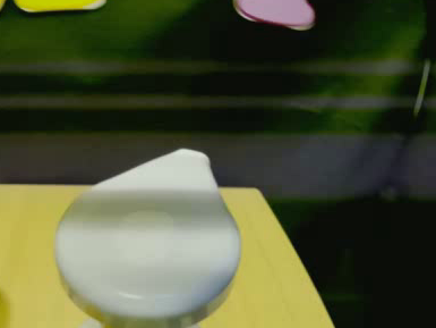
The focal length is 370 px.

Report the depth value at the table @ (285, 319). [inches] The camera is 19.6 in from the table @ (285, 319).
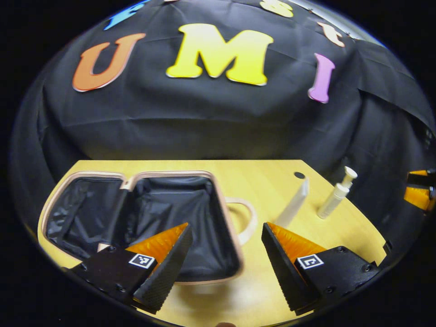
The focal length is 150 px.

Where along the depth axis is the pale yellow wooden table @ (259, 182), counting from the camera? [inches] The depth is 18.7 in.
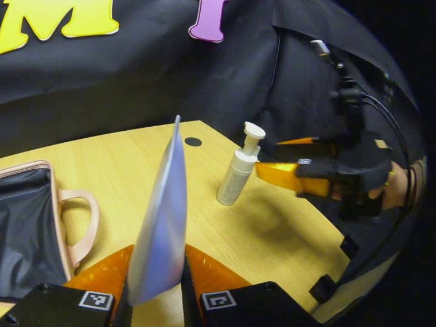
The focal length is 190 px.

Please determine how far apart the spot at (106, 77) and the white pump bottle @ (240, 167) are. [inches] Just about 16.0 in.
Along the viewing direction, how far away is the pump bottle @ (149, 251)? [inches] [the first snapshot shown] Depth: 2.8 in.
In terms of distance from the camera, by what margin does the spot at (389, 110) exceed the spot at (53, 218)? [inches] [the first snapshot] About 8.2 in.
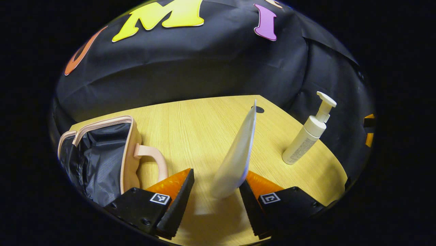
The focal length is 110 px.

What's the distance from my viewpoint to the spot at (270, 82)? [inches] That's 18.6 in.
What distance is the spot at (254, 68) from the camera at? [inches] I'd estimate 15.6 in.
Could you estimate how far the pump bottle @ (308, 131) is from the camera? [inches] Somewhere near 5.6 in.
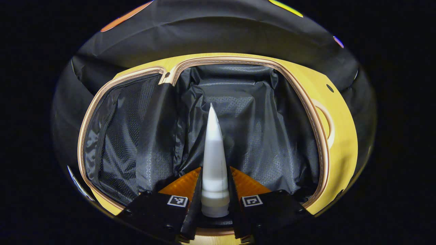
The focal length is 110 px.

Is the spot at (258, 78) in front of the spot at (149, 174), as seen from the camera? Nope
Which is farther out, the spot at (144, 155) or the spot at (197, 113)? The spot at (197, 113) is more distant.
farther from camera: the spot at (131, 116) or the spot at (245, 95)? Probably the spot at (245, 95).
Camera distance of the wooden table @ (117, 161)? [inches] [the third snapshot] About 15.4 in.
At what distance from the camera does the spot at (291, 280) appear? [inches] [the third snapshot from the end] Estimated at 10.7 in.
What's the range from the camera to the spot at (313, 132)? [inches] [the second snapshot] 22.2 in, roughly.
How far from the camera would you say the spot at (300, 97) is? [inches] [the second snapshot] Estimated at 18.2 in.
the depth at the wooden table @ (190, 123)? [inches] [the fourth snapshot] The camera is 11.9 in from the wooden table @ (190, 123).
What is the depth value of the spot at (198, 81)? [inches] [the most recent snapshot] Roughly 7.8 in.
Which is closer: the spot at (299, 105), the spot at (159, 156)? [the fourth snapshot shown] The spot at (159, 156) is nearer the lens.
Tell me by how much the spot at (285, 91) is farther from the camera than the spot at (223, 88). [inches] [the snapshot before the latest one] It's 4.9 in deeper.
